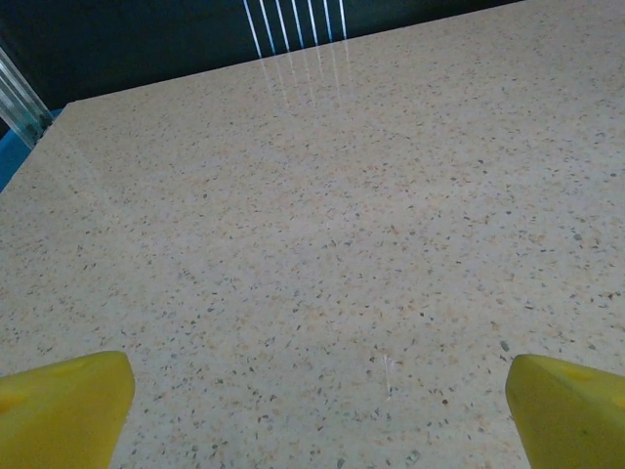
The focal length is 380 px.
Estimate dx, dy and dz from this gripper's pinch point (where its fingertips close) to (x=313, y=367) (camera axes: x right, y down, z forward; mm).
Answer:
(0, 34, 102)

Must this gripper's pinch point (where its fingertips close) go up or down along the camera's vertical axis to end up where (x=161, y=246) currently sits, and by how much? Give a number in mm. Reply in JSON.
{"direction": "up", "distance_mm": 25}

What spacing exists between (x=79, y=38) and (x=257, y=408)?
1.632 ft

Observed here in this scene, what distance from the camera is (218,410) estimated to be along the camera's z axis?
189 millimetres

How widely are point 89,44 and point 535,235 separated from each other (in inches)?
20.91

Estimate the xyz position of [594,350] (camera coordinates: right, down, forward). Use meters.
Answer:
(0.131, 0.054, 0.175)

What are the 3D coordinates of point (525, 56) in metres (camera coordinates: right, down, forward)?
(0.204, -0.170, 0.359)

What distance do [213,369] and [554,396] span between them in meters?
0.169

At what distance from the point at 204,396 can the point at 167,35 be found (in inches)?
17.42

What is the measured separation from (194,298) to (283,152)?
149mm

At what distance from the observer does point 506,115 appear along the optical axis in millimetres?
303

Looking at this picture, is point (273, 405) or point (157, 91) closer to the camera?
point (273, 405)

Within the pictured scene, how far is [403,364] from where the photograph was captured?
0.614ft

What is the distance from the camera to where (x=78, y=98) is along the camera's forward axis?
0.514 metres

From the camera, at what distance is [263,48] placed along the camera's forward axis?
0.482 m

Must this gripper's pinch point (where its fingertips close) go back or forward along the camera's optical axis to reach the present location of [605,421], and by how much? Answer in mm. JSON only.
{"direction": "back", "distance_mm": 30}

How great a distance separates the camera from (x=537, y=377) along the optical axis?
0.268 feet

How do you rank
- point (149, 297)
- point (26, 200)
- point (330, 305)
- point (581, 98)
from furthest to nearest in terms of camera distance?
point (26, 200) → point (581, 98) → point (149, 297) → point (330, 305)

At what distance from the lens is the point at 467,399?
0.171m

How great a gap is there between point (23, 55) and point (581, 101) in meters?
0.610

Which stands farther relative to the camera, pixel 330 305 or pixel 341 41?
pixel 341 41

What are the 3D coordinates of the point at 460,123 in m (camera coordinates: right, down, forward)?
(0.121, -0.090, 0.308)

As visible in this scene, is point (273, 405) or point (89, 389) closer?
point (89, 389)

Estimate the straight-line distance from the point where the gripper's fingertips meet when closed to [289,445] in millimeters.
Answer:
102

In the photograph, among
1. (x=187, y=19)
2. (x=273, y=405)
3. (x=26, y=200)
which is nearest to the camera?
(x=273, y=405)

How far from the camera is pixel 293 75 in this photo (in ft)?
1.386

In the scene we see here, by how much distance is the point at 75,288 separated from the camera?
0.873 ft
